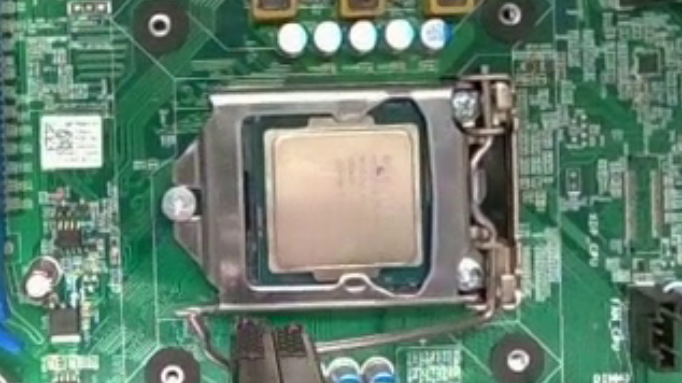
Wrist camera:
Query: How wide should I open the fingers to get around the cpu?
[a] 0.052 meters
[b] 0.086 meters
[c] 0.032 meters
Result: c
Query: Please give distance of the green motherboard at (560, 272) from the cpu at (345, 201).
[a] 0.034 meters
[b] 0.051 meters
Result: b
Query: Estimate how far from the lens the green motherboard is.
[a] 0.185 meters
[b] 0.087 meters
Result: a
